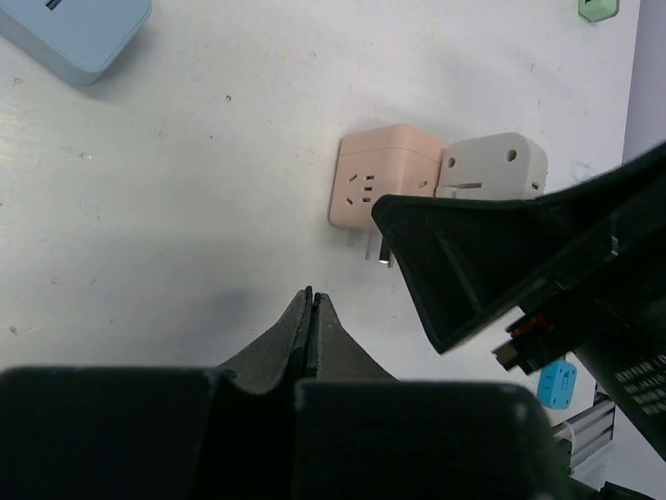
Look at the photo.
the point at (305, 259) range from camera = 9.9 inches
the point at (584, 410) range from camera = 23.3 inches
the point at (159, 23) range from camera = 7.4 inches
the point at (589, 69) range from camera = 19.2 inches
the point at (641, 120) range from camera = 24.7 inches
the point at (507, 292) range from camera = 5.6 inches
